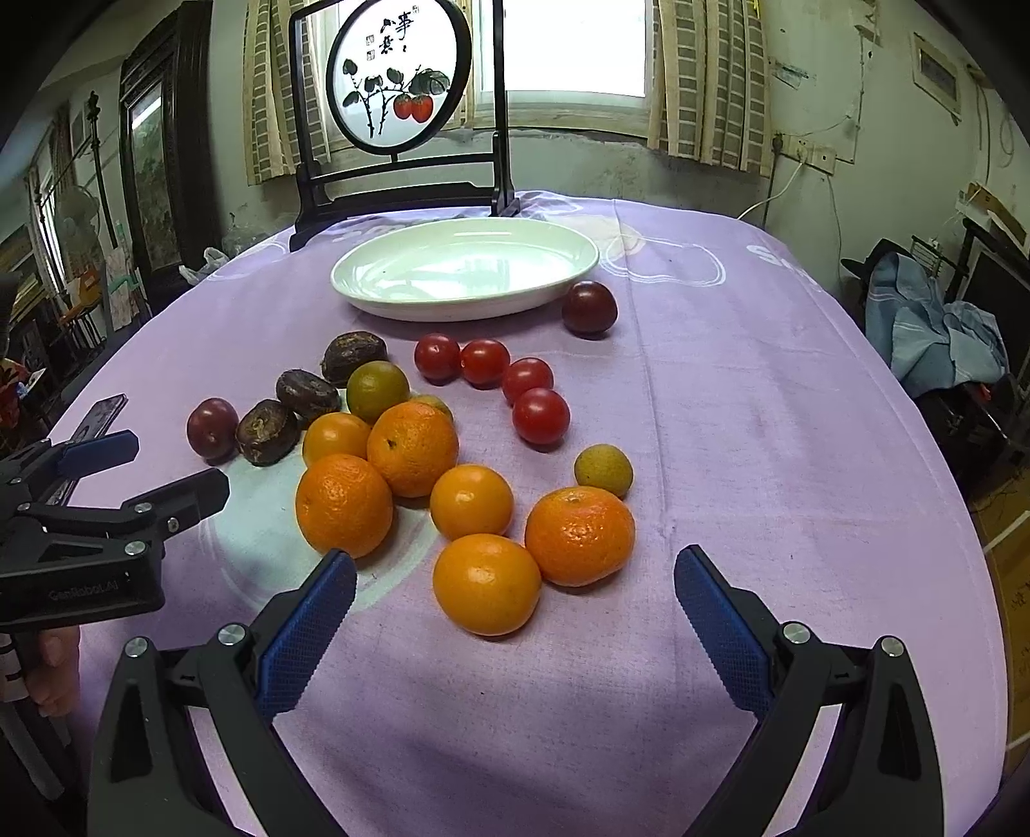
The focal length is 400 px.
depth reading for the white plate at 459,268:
37.6cm
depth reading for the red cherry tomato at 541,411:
19.9cm
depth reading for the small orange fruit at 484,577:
12.7cm
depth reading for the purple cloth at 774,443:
20.1cm
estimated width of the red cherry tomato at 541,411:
2.9cm
